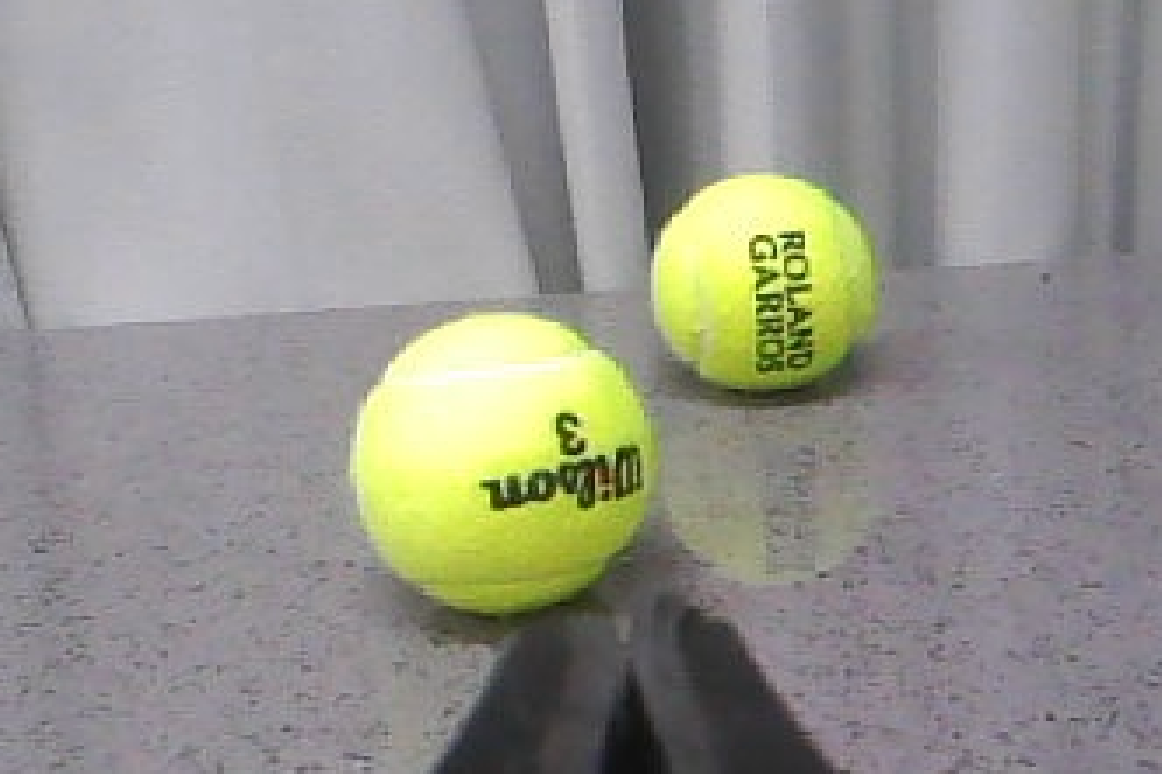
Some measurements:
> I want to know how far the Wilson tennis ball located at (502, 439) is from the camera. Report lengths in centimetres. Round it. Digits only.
36
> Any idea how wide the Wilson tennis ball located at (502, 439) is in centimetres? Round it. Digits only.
7
